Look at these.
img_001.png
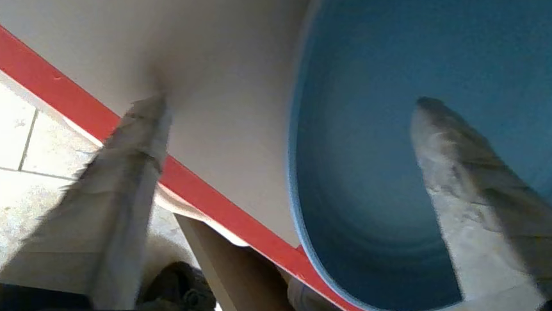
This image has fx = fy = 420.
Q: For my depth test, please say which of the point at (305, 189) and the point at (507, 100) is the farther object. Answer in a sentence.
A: For the point at (305, 189) versus the point at (507, 100), the deeper object is the point at (507, 100).
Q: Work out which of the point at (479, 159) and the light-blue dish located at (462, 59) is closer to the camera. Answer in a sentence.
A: In the depth comparison of the point at (479, 159) and the light-blue dish located at (462, 59), the closer one is the point at (479, 159).
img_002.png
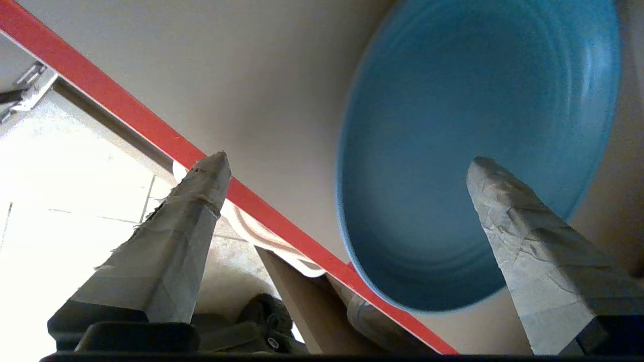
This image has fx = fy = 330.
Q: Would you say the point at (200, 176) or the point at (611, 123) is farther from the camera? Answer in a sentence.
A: Depth comparison of the point at (200, 176) and the point at (611, 123): the farther is the point at (611, 123).
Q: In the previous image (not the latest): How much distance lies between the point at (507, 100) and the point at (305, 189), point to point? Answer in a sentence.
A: From the point at (507, 100) to the point at (305, 189) it is 11.6 centimeters.
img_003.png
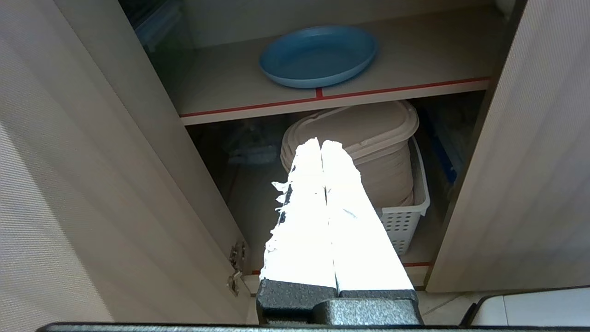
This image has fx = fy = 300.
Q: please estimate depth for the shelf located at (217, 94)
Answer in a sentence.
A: From where the picture was taken, the shelf located at (217, 94) is about 50.1 centimeters away.
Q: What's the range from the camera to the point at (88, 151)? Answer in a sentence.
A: The camera is separated from the point at (88, 151) by 28.7 centimeters.
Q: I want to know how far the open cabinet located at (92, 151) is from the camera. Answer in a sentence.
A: The open cabinet located at (92, 151) lies at roughly 29.2 centimeters from the camera.
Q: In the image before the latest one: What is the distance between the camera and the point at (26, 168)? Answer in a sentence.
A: Relative to the camera, the point at (26, 168) sits at a depth of 50.2 centimeters.
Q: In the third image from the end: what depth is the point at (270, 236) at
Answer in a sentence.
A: The distance from the camera to the point at (270, 236) is 17.3 centimeters.
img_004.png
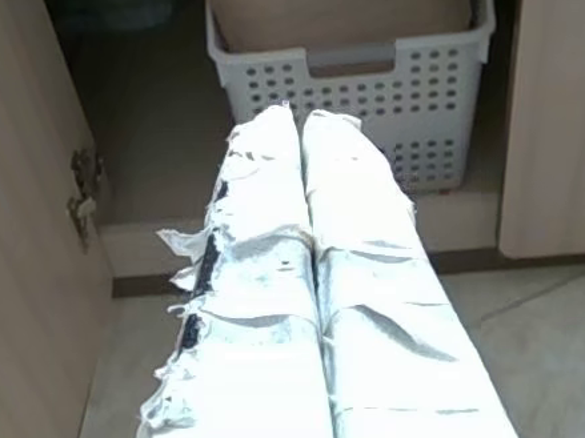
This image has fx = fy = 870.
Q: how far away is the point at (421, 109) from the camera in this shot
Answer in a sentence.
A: In this image, the depth of the point at (421, 109) is roughly 82.7 centimeters.
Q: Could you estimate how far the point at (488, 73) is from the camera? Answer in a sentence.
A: By my estimate, the point at (488, 73) is 90.4 centimeters from the camera.
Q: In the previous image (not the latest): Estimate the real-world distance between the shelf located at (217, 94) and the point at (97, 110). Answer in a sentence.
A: A string stretched from the shelf located at (217, 94) to the point at (97, 110) would measure 22.2 centimeters.
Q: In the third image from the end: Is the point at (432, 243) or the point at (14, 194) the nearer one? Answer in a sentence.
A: Comparing how far the point at (432, 243) and the point at (14, 194) are from the camera, the nearer is the point at (432, 243).
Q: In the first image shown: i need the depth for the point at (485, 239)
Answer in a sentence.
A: In camera coordinates, the point at (485, 239) has a depth of 8.5 centimeters.
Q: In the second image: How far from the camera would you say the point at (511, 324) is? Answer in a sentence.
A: The point at (511, 324) has a depth from the camera of 29.4 centimeters.
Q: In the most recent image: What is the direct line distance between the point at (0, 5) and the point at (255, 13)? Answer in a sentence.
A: The distance of the point at (0, 5) from the point at (255, 13) is about 22.6 centimeters.
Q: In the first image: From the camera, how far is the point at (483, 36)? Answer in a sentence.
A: From where the picture was taken, the point at (483, 36) is about 17.5 centimeters away.
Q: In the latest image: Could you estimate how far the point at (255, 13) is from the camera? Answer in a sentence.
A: From where the picture was taken, the point at (255, 13) is about 76.7 centimeters away.
